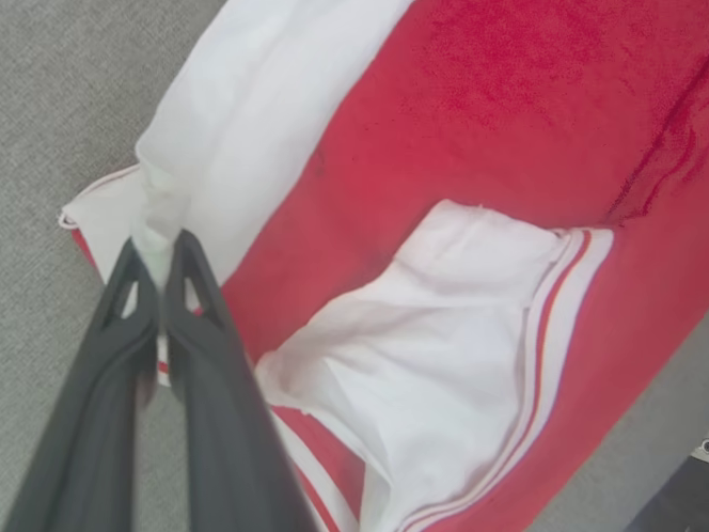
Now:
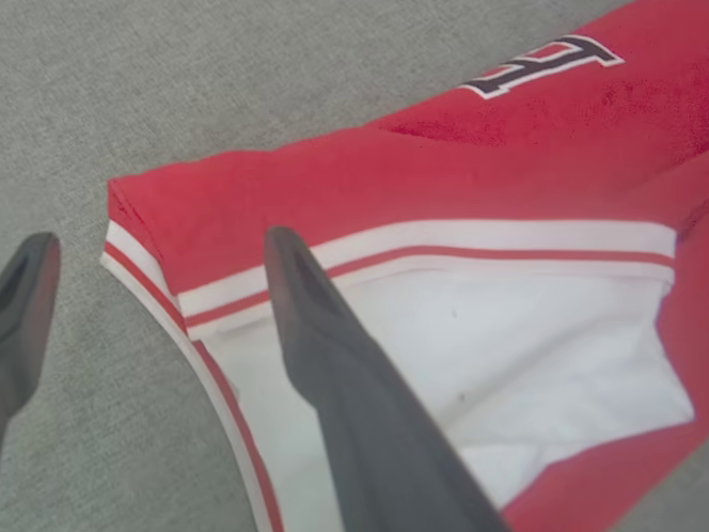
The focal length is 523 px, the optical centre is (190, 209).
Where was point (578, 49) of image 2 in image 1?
moved
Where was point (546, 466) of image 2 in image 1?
[536, 436]
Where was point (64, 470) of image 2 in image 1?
[151, 531]
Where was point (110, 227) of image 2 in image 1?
moved
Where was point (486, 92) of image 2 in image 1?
moved
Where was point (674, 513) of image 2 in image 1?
[634, 433]
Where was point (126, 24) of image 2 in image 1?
[78, 75]
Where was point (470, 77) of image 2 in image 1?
moved
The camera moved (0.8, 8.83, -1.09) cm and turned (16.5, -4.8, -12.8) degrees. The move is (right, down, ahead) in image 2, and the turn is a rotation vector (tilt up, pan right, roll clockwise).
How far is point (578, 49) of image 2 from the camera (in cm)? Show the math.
Match in image 1: it moved, so can't triangulate
Depth by eye ≈ 21.9 cm
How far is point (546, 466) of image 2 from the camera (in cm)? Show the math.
Match in image 1: (536, 436)
Lens distortion: too large to triangulate
Depth by eye ≈ 16.4 cm
